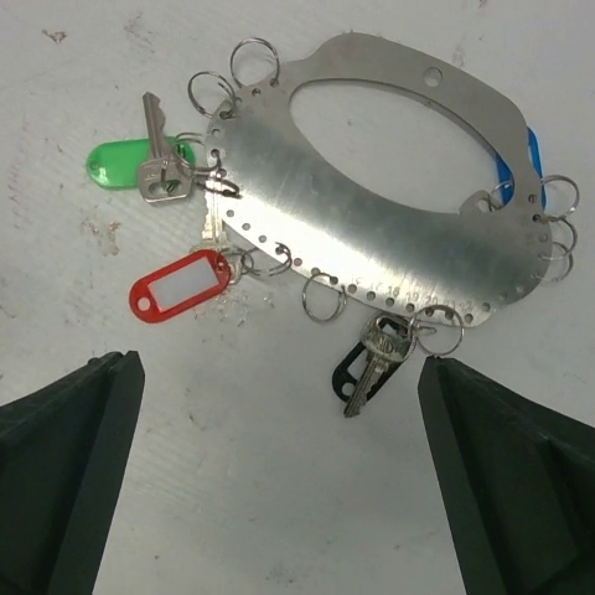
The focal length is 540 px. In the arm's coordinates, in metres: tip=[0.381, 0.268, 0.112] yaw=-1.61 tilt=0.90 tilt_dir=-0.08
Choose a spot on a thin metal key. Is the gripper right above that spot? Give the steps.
Thin metal key: pixel (164, 182)
Spot straight below the gripper: (269, 342)
Error right in the picture ≈ -0.049 m
Error up in the picture ≈ 0.072 m
Picture right, in the arm's axes = (cos(yaw), sin(yaw)) = (cos(-1.61), sin(-1.61)) = (-0.039, -0.999)
Picture up, in the arm's axes = (-sin(yaw), cos(yaw)) = (0.999, -0.039)
Move = error right · picture right + error up · picture up = -0.049 · (-0.039, -0.999) + 0.072 · (0.999, -0.039) = (0.074, 0.046) m
New position = tip + move = (0.381, 0.268) + (0.074, 0.046) = (0.455, 0.314) m
Length of the move = √(0.074² + 0.046²) = 0.087 m
Lined up (within 0.02 m)? 0.087 ≥ 0.02, so no
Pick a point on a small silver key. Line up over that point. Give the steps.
Small silver key: pixel (387, 346)
Spot straight below the gripper: (269, 342)
Error right in the picture ≈ 0.056 m
Error up in the picture ≈ -0.003 m
Picture right, in the arm's axes = (cos(yaw), sin(yaw)) = (cos(-1.61), sin(-1.61)) = (-0.039, -0.999)
Picture up, in the arm's axes = (-sin(yaw), cos(yaw)) = (0.999, -0.039)
Move = error right · picture right + error up · picture up = 0.056 · (-0.039, -0.999) + (-0.003) · (0.999, -0.039) = (-0.005, -0.056) m
New position = tip + move = (0.381, 0.268) + (-0.005, -0.056) = (0.376, 0.212) m
Length of the move = √((-0.005)² + (-0.056)²) = 0.056 m
Lined up to begin with (within 0.02 m)? 0.056 ≥ 0.02, so no
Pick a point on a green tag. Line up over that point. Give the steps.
Green tag: pixel (113, 160)
Spot straight below the gripper: (269, 342)
Error right in the picture ≈ -0.072 m
Error up in the picture ≈ 0.083 m
Picture right, in the arm's axes = (cos(yaw), sin(yaw)) = (cos(-1.61), sin(-1.61)) = (-0.039, -0.999)
Picture up, in the arm's axes = (-sin(yaw), cos(yaw)) = (0.999, -0.039)
Move = error right · picture right + error up · picture up = -0.072 · (-0.039, -0.999) + 0.083 · (0.999, -0.039) = (0.086, 0.069) m
New position = tip + move = (0.381, 0.268) + (0.086, 0.069) = (0.467, 0.337) m
Length of the move = √(0.086² + 0.069²) = 0.110 m
Lined up to begin with (within 0.02 m)? 0.110 ≥ 0.02, so no
